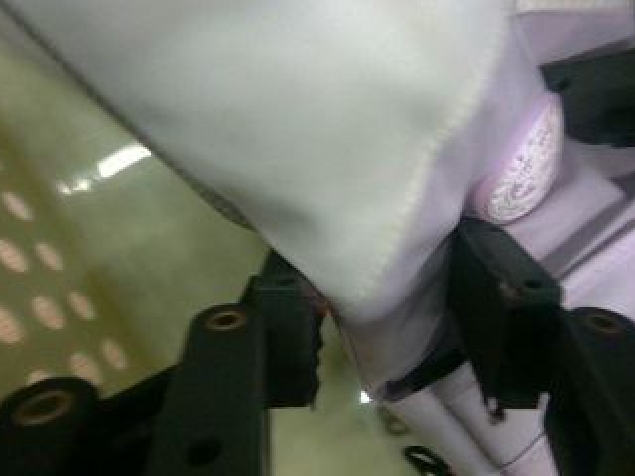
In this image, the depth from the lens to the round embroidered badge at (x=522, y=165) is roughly 3.0 inches.
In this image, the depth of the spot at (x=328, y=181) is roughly 2.4 inches.
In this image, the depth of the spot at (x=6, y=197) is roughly 4.7 inches.
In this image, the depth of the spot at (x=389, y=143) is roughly 2.4 inches.
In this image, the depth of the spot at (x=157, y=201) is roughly 5.3 inches.
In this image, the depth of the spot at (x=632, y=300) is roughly 3.5 inches.
